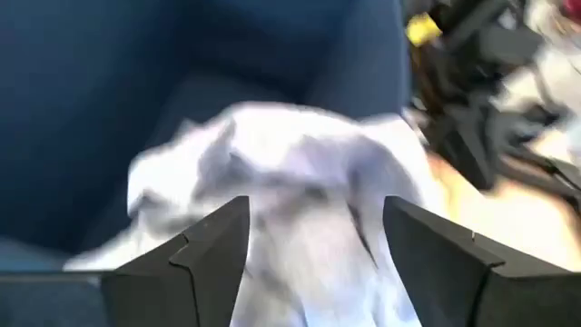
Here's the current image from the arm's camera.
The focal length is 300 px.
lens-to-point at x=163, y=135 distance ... 17 in.
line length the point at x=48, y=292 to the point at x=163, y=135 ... 17 in.
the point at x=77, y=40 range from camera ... 10 in.
